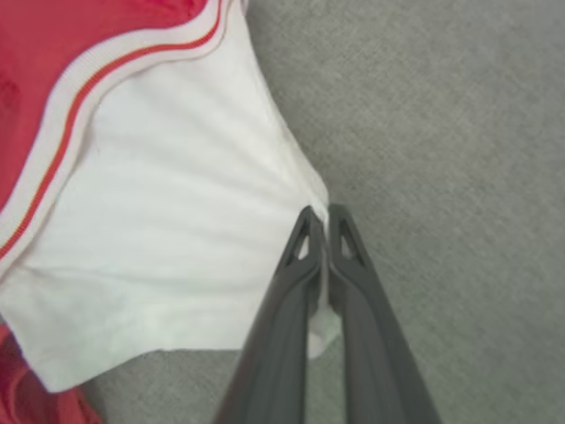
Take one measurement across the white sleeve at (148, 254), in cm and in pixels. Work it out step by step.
Physical size ≈ 13.2 cm
Edge pixels: (52, 391), (267, 88)
Size in the image = sqrt((267 - 52)^2 + (391 - 88)^2) = 372 px
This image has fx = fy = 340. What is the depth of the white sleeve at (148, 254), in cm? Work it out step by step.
Depth = focal length * physical size / size in the image = 340 * 13.2 / 372 = 12.1 cm
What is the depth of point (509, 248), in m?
0.145
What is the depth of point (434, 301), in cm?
14.0
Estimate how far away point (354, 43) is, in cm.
14.8
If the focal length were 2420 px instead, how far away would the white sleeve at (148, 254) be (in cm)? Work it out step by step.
Depth = focal length * physical size / size in the image = 2420 * 13.2 / 372 = 85.9 cm
